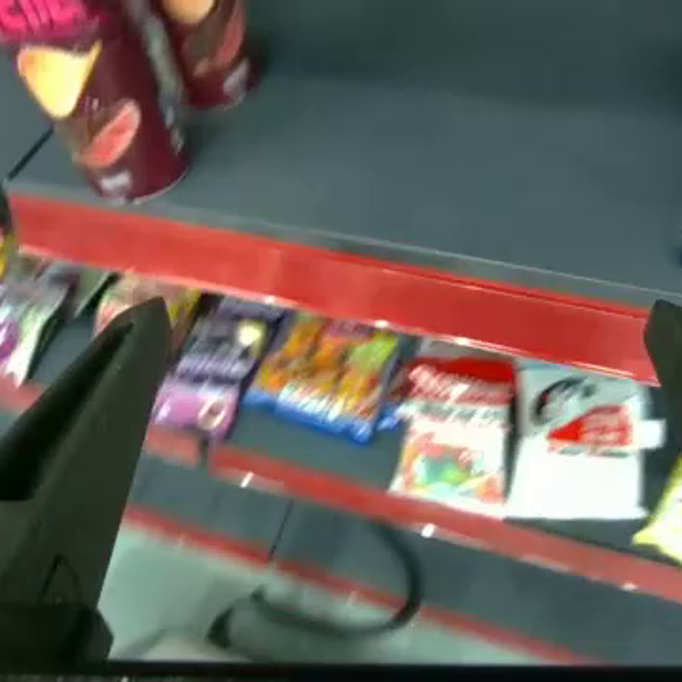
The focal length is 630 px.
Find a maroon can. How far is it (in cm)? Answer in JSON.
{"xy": [71, 38], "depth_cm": 29.3}
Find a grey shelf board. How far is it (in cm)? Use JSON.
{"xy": [466, 135], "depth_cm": 38.9}
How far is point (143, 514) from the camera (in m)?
1.154
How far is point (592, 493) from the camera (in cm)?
66.0
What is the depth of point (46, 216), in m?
0.404
